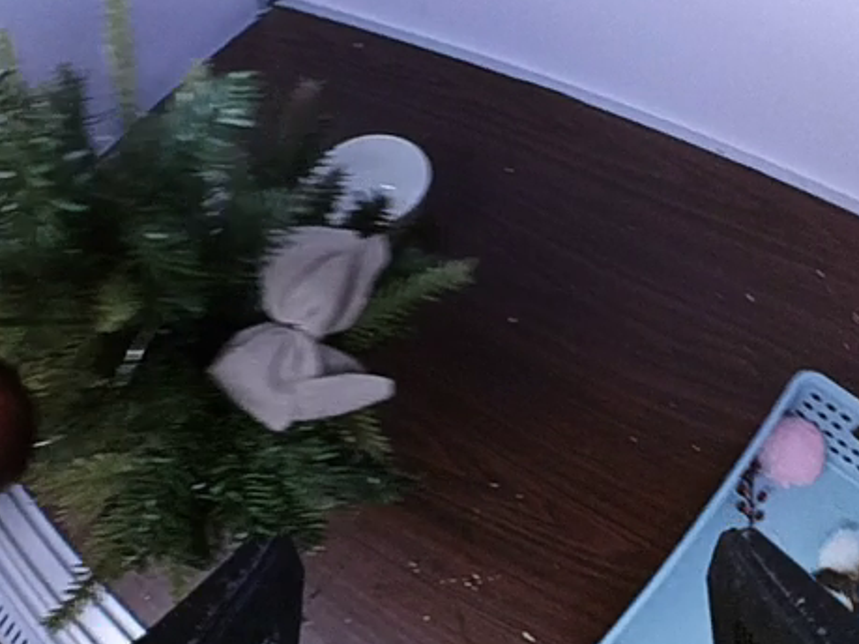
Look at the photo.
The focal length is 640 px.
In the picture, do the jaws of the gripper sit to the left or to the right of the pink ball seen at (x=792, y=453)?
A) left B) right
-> A
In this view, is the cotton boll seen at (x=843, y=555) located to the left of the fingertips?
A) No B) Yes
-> A
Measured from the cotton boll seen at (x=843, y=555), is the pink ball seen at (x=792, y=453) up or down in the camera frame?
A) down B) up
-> B
